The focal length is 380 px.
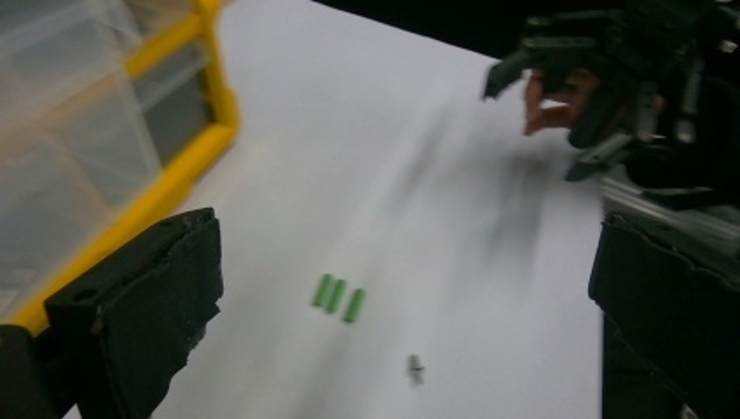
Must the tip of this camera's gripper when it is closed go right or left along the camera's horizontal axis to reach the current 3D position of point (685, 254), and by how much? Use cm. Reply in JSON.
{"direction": "right", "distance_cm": 4.7}

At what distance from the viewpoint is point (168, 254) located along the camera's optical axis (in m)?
0.071

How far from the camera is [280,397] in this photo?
22.6 cm

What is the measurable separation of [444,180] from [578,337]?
16.7cm

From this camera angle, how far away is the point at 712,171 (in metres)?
0.327

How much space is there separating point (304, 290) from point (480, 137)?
0.249m

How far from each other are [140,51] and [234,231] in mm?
135

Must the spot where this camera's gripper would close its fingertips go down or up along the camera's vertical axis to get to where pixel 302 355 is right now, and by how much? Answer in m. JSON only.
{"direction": "down", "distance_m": 0.087}

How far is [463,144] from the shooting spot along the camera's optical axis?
0.388 metres

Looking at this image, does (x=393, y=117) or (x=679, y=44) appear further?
(x=393, y=117)

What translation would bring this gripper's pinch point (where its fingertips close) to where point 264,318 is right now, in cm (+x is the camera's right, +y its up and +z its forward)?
(-8.0, -6.7, 14.1)

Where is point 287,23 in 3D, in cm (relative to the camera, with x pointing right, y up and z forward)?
(-10.5, 24.1, 48.9)

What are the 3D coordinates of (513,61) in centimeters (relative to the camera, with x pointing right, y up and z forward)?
(10.1, 10.2, 26.0)

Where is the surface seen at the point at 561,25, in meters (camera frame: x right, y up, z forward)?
(0.137, 0.130, 0.266)

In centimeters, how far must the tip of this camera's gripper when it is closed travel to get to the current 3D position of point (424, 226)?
21.0

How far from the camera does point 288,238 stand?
0.295 m

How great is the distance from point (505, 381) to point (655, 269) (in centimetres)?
20.7

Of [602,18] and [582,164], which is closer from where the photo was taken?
[582,164]

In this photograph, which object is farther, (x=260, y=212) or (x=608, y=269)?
(x=260, y=212)

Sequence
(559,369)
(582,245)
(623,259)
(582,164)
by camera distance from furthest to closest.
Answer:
(582,245), (559,369), (582,164), (623,259)

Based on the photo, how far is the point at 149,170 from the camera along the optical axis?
0.266m

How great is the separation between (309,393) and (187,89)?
22.7 centimetres

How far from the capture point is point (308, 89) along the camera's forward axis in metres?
0.411

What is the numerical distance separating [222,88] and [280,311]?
0.179 m

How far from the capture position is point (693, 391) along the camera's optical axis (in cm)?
6.6

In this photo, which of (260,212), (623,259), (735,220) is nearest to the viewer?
(623,259)

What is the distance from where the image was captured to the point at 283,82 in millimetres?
413
